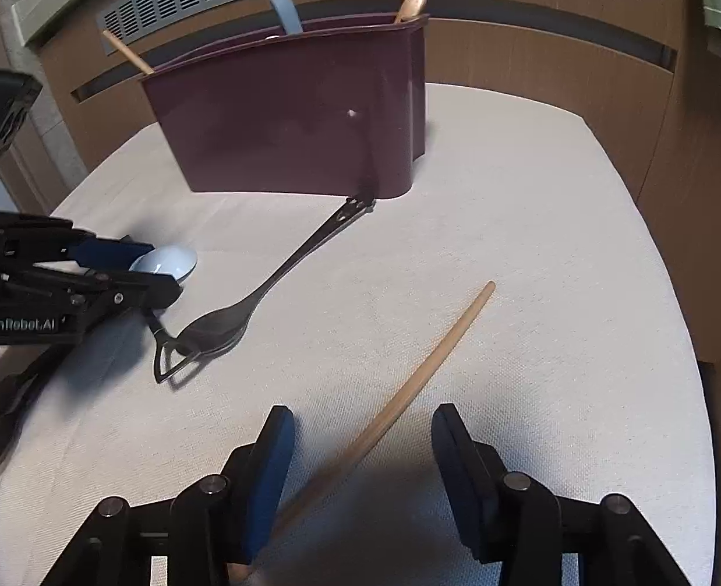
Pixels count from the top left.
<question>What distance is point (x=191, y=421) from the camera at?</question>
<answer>12.8 centimeters.</answer>
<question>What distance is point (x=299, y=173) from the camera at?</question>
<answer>21.3 centimeters.</answer>
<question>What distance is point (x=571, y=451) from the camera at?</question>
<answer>10.3 centimeters.</answer>
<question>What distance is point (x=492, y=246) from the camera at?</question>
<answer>17.4 centimeters.</answer>
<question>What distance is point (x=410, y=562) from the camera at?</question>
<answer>8.8 centimeters.</answer>
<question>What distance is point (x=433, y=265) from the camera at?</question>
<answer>16.9 centimeters.</answer>
